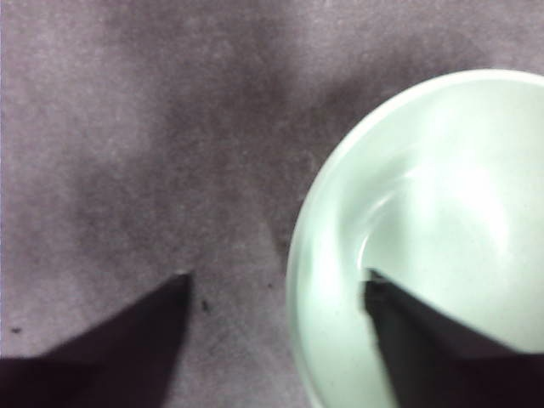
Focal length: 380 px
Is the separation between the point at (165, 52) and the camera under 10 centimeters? No.
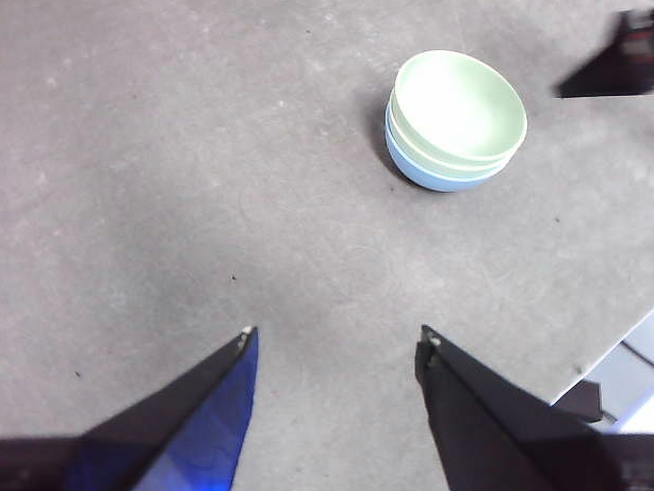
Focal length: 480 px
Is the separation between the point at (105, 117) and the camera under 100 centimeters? Yes.
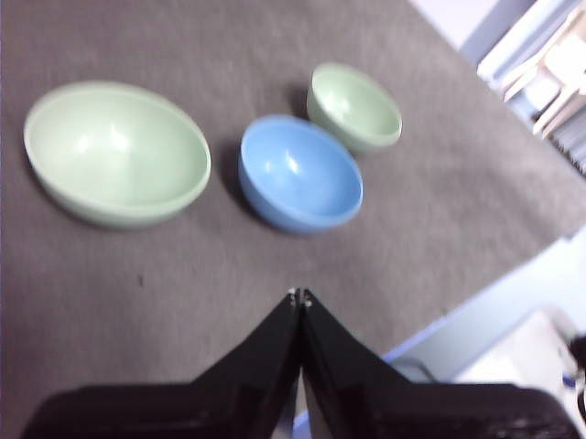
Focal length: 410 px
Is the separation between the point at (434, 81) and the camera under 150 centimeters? Yes.
